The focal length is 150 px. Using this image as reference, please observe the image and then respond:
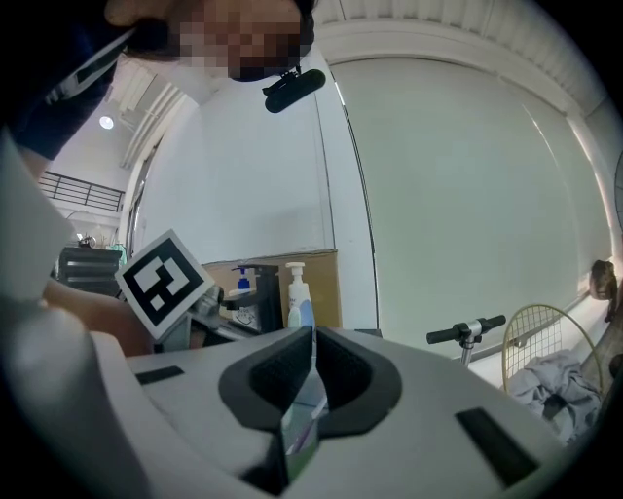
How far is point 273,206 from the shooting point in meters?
0.49

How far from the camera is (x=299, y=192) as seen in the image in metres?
0.46

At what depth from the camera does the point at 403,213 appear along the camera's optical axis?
1.749 feet

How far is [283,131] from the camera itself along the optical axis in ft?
1.71

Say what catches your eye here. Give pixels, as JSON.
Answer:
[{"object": "clear cup", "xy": [301, 428]}]

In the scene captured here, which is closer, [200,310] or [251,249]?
[200,310]

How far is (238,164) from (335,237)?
1.876ft

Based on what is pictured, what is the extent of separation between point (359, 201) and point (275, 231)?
0.28 m

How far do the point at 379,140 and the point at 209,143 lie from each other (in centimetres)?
100.2

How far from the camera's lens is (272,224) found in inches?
19.00

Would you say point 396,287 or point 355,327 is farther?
point 396,287

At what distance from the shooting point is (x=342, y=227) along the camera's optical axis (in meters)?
0.39

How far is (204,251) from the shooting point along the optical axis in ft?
1.93

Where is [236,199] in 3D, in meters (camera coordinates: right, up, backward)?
(-0.324, 0.219, -0.553)

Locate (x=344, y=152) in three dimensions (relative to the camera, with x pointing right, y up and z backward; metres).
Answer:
(0.096, 0.312, -0.407)

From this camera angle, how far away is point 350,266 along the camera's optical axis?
0.37 metres

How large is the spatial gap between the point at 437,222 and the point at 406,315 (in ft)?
1.30

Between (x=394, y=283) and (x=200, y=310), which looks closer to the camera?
(x=200, y=310)
